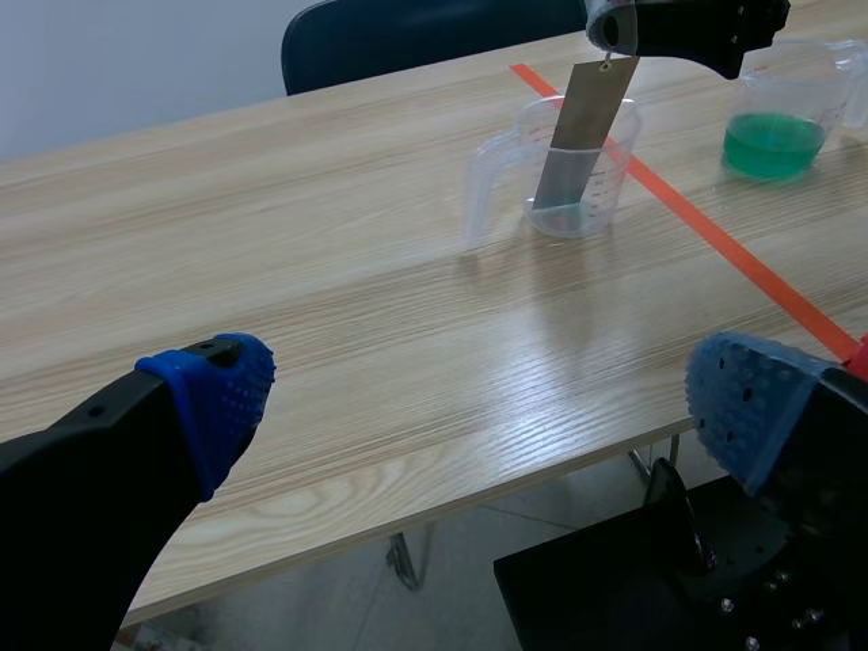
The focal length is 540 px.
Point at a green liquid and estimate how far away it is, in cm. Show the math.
Position in the image: (766, 145)
Opposite edges: (774, 114), (774, 178)
Size in the image = 178 - 114 = 64 px
Actual size ≈ 5.5 cm
Depth = focal length * actual size / size in the image = 540 * 5.5 / 64 = 46.4 cm
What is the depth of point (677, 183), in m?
0.47
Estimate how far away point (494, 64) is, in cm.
68.7
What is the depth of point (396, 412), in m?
0.33
